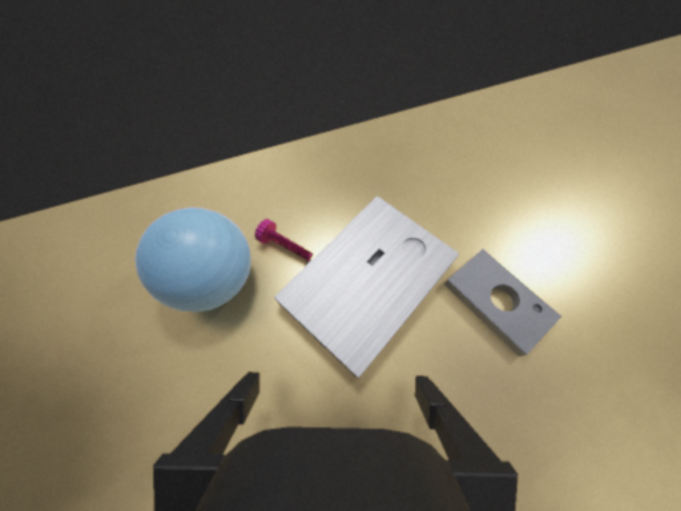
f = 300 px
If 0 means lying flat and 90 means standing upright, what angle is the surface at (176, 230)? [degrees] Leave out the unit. 7
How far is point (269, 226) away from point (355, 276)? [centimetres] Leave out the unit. 7.6
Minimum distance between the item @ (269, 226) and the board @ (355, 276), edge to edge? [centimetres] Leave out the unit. 0.5
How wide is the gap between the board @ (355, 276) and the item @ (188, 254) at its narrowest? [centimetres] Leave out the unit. 2.1
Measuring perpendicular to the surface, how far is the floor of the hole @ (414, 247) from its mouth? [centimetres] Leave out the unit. 0.3
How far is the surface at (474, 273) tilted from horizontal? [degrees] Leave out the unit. 0
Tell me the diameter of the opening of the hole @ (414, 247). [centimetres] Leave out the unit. 1.7
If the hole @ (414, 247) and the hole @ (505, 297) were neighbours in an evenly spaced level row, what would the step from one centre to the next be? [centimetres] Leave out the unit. 6.9
